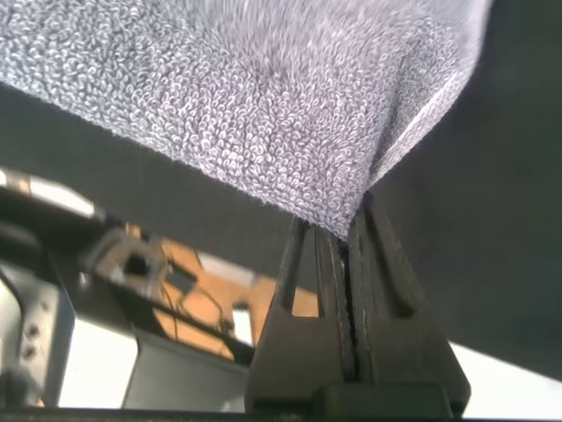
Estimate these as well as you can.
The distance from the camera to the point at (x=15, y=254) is 33.5 centimetres.
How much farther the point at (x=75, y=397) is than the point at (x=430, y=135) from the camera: 15.0 centimetres.
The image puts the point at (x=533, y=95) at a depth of 18.2 centimetres.
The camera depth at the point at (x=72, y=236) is 34.7 centimetres.
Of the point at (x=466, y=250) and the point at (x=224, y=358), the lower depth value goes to the point at (x=466, y=250).
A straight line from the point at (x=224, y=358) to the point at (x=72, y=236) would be 17.3 centimetres long.
